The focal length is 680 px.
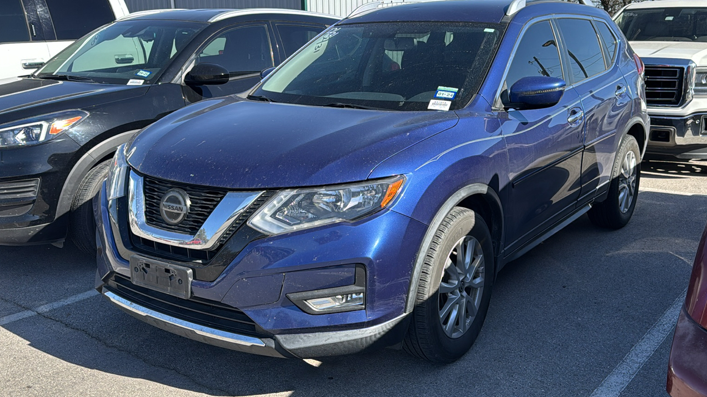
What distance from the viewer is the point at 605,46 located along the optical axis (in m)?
5.12

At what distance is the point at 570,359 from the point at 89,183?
3.26m

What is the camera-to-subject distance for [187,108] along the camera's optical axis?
13.1ft

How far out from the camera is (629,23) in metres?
9.28

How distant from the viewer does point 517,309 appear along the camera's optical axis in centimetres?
405

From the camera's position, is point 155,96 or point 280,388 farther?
point 155,96

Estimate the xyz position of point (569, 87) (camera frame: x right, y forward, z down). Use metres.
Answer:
(1.39, 4.31, -0.71)

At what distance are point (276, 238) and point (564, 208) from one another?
7.82 feet

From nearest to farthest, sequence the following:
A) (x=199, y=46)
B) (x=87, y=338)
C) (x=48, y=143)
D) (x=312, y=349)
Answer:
(x=312, y=349), (x=87, y=338), (x=48, y=143), (x=199, y=46)

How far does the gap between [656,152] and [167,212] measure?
19.7 ft

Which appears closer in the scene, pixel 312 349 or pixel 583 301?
pixel 312 349

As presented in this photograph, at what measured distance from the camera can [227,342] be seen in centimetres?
288

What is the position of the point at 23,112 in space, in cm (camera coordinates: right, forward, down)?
(-214, 446, -56)

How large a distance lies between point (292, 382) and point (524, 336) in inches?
51.4

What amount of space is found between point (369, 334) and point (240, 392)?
2.46 feet

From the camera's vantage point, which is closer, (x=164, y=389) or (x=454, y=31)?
(x=164, y=389)

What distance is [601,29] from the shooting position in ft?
17.0

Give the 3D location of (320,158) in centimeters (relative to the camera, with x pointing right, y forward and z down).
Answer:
(-14, 293, -17)

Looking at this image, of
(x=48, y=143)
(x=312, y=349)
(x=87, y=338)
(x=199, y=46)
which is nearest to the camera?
(x=312, y=349)

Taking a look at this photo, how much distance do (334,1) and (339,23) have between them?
1835 cm

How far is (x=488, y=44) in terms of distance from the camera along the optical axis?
3.84 metres

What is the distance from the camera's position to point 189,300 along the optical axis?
300 centimetres

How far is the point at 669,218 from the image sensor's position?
5.96 m
